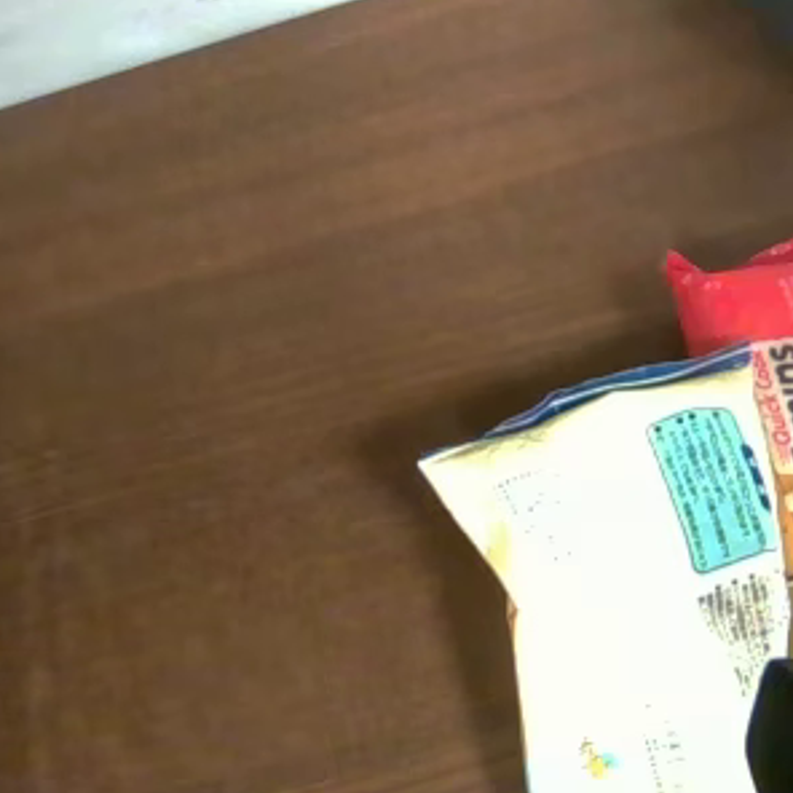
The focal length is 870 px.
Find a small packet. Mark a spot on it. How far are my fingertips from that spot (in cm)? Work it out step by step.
Where the fingertips would meet: at (318, 714), depth ~ 9.5 cm
Small packet: at (606, 496), depth ~ 32.6 cm
Ahead = object depth - fingertip depth = 32.6 - 9.5 = 23.1 cm
Right of the fingertips ~ 10.6 cm
Down from the fingertips ~ 0.0 cm
Total distance = sqrt(ahead**2 + right**2 + down**2) = sqrt(23.1**2 + 10.6**2 + 0.0**2) = 25.4 cm
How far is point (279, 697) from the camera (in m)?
0.358
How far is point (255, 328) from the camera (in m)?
0.426
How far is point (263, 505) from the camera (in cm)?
39.1
